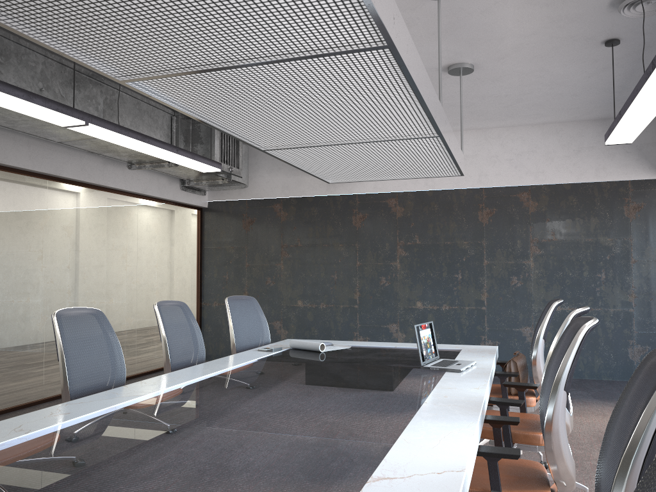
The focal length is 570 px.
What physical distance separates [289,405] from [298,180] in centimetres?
628

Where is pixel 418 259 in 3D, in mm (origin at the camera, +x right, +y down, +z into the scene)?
(1282, 186, 8037)

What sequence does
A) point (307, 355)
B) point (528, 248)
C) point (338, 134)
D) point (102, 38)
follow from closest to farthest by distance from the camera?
point (102, 38) → point (338, 134) → point (307, 355) → point (528, 248)

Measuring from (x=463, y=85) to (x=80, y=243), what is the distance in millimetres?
4676

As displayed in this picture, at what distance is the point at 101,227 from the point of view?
6967mm

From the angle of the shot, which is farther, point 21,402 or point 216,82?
point 21,402

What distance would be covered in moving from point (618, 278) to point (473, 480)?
5693 millimetres

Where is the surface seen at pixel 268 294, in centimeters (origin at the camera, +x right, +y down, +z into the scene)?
(-91, 74, 873)

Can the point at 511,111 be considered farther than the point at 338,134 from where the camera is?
Yes

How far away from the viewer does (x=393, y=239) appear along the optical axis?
8.17 m

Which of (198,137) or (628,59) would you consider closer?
(628,59)

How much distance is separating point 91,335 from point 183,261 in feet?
17.7

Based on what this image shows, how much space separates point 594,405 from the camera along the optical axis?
582 centimetres

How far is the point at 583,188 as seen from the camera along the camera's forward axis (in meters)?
7.41

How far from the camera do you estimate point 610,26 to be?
4601mm

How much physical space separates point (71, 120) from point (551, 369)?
11.4 feet

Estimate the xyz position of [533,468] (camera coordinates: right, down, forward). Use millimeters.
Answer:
(946, 1025, 2616)

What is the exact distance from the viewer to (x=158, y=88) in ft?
9.60

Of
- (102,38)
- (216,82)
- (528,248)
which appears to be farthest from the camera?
(528,248)

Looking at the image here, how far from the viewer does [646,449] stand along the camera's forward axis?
1.23m

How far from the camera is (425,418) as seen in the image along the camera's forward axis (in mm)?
2378

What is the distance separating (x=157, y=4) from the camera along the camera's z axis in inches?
79.4

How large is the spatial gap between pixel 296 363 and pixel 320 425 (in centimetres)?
161
